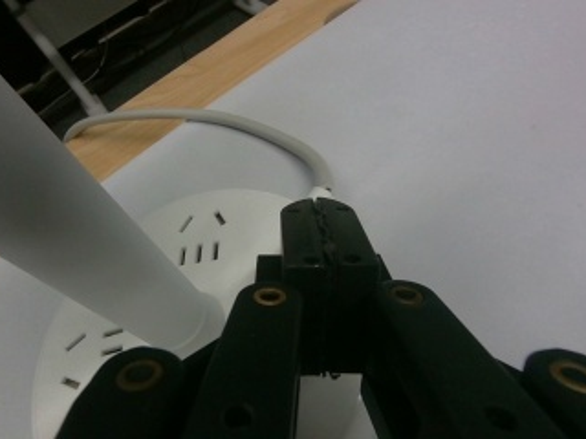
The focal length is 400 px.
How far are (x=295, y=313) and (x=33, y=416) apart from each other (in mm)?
110

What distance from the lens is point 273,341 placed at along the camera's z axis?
6.1 centimetres

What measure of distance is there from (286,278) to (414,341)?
2.7cm

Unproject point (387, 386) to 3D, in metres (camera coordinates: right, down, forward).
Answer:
(0.017, 0.030, 0.072)

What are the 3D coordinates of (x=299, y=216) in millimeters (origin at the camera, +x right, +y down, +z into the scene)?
(2, -1, 99)

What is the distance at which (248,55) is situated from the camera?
12.01 inches

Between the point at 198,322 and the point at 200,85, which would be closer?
the point at 198,322

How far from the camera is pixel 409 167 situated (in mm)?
181

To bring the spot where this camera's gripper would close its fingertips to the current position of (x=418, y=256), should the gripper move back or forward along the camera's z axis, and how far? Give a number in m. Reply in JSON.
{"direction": "forward", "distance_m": 0.042}

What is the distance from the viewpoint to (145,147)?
259 millimetres

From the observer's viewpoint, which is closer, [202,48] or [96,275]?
[96,275]

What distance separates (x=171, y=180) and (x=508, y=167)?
0.164 metres

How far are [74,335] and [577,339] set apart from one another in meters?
0.166

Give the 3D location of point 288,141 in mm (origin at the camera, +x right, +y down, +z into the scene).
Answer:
(-3, -40, 205)

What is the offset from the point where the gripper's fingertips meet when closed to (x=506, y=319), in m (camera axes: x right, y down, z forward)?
(0.067, 0.026, 0.022)

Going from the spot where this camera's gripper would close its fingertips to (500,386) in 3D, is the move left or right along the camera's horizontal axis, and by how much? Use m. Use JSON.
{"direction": "right", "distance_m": 0.023}

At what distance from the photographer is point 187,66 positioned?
1.055ft

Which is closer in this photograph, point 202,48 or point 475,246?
point 475,246

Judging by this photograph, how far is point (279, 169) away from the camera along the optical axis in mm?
200

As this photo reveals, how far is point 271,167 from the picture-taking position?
0.202 m

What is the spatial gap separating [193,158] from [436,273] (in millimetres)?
142

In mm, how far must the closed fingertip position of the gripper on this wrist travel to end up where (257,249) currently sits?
29

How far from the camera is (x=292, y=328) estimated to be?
0.209 feet

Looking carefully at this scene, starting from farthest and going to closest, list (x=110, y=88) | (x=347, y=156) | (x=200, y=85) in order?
(x=110, y=88), (x=200, y=85), (x=347, y=156)

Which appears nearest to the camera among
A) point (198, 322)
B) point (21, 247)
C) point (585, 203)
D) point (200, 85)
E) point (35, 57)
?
point (21, 247)

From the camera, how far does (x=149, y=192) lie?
0.705ft

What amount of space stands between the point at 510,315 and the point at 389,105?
0.119m
